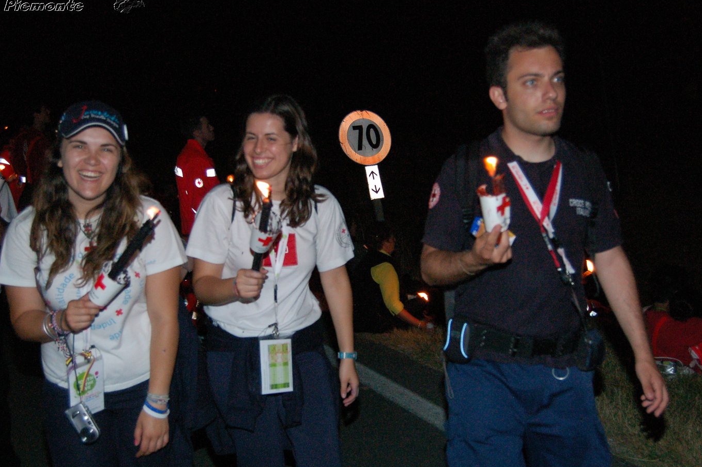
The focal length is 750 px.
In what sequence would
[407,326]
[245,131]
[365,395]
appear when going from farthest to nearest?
1. [407,326]
2. [365,395]
3. [245,131]

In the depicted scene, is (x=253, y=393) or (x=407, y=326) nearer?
(x=253, y=393)

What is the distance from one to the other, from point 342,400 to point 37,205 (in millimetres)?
1833

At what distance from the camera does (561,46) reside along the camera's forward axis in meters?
3.36

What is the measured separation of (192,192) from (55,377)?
182 inches

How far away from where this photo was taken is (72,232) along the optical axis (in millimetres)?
3122

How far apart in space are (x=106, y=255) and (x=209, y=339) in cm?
82

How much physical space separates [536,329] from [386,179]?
20.7m

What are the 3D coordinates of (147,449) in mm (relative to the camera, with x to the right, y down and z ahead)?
(-859, 911, 3130)

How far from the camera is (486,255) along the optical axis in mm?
2774

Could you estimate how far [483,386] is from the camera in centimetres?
318

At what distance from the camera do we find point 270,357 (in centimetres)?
352

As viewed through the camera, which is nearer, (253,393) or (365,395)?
(253,393)

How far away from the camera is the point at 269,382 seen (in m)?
3.50

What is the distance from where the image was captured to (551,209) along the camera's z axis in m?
3.22

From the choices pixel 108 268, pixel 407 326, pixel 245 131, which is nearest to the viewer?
pixel 108 268

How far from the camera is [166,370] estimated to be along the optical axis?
315 cm

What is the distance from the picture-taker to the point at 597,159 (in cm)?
355

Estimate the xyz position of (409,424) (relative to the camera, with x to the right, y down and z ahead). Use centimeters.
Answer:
(50, 166, 647)

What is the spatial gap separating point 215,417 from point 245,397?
0.71 ft

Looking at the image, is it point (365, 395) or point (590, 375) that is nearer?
point (590, 375)

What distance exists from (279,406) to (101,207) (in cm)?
125

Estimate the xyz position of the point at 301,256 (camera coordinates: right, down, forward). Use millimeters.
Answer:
(-244, 115, 3677)
